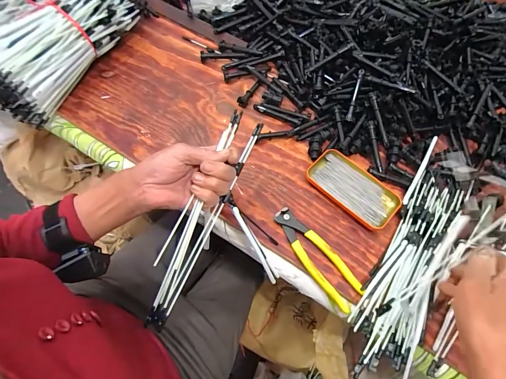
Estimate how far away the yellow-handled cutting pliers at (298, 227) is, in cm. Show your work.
Opposite edges: (274, 217), (351, 306)
Physical size across the line of sight ≈ 17.3 cm
Apparent size = sqrt((351 - 274)^2 + (306 - 217)^2) = 118 px
Focal length ≈ 310 px
Distance from the camera = focal length * physical size / apparent size = 310 * 17.3 / 118 = 45.4 cm
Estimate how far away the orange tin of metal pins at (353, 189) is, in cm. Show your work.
Opposite edges: (316, 159), (391, 218)
Physical size across the line of sight ≈ 15.5 cm
Apparent size = sqrt((391 - 316)^2 + (218 - 159)^2) = 95 px
Distance from the camera = focal length * physical size / apparent size = 310 * 15.5 / 95 = 50.6 cm
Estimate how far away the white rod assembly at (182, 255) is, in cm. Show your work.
Opposite edges: (263, 124), (154, 329)
Physical size across the line of sight ≈ 30.9 cm
Apparent size = sqrt((263 - 154)^2 + (329 - 124)^2) = 232 px
Distance from the camera = focal length * physical size / apparent size = 310 * 30.9 / 232 = 41.3 cm
